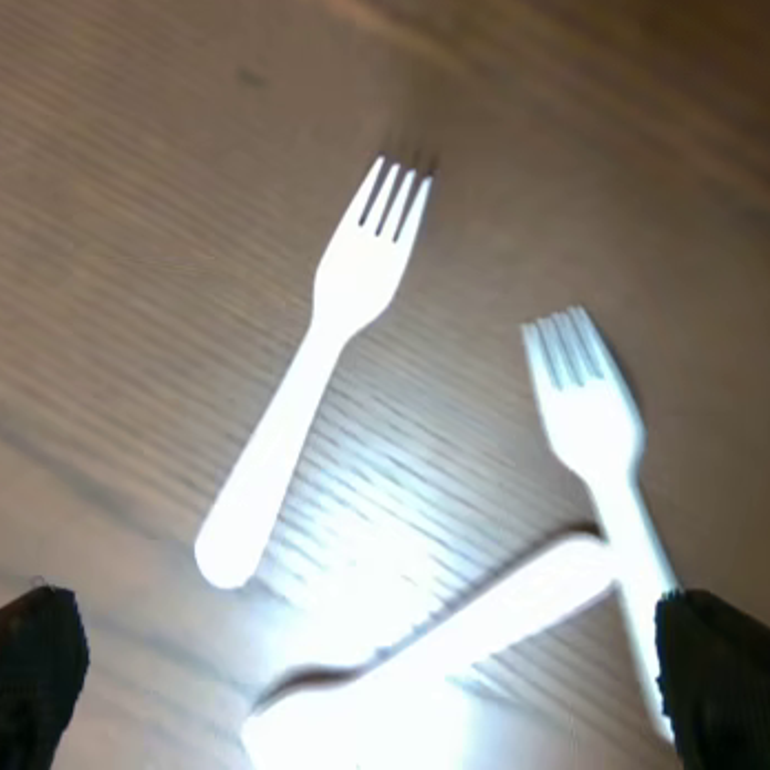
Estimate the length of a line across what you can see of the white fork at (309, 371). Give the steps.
Physical span ~ 16.4 cm
Edges: (206, 579), (411, 169)
Span in pixels = sqrt((411 - 206)**2 + (579 - 169)**2) = 458 px
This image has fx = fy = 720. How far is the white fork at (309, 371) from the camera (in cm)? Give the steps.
Distance = focal length * physical span / span in pixels = 720 * 16.4 / 458 = 25.8 cm
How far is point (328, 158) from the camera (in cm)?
23.3
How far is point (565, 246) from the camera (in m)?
0.227
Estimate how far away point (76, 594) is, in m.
0.279
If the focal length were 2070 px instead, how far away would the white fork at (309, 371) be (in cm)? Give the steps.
Distance = focal length * physical span / span in pixels = 2070 * 16.4 / 458 = 74.1 cm
